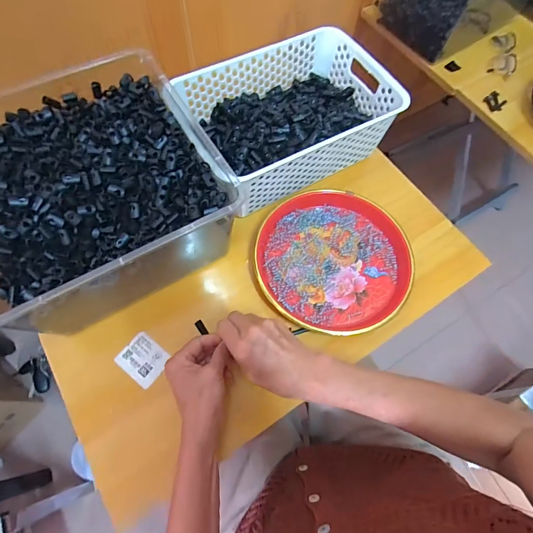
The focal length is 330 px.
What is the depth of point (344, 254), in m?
0.468
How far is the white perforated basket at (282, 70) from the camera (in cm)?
52.5
